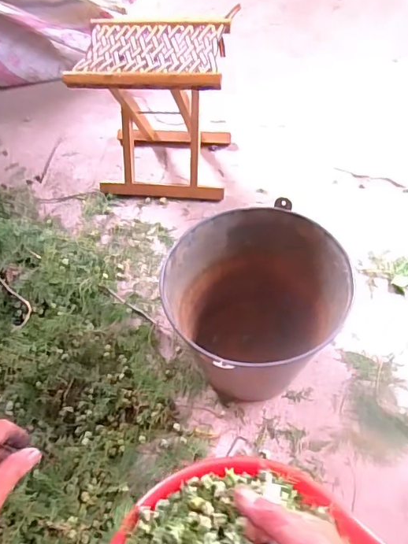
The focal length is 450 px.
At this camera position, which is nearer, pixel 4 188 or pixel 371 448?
pixel 371 448

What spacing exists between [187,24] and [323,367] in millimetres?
798

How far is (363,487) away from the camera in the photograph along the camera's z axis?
758 mm

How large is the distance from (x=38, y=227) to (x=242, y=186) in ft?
1.702

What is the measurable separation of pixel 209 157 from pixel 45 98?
2.113 feet

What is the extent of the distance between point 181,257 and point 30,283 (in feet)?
1.269

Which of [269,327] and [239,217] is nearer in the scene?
[239,217]

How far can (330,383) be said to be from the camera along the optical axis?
864 mm

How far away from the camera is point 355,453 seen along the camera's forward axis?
31.18 inches

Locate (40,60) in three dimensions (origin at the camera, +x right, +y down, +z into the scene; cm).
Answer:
(-54.2, -70.2, 150.7)

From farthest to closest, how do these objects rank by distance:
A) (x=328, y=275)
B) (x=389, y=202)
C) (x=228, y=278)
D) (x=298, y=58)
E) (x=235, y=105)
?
(x=298, y=58)
(x=235, y=105)
(x=389, y=202)
(x=228, y=278)
(x=328, y=275)

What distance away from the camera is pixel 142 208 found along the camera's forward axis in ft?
3.798

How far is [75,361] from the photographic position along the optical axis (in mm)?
883

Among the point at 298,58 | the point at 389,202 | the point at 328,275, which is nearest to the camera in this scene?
the point at 328,275

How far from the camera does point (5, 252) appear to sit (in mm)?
985

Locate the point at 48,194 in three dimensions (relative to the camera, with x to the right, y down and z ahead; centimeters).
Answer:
(-42.0, -21.0, 121.9)

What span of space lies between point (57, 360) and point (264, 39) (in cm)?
139.4

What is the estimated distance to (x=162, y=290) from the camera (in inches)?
28.00

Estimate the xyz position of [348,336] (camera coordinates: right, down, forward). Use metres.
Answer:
(0.290, 0.130, 0.913)

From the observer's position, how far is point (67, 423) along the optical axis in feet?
2.706

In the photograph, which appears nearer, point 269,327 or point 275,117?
point 269,327

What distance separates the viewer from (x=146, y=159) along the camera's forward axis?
4.136 feet

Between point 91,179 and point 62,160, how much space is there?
124 mm
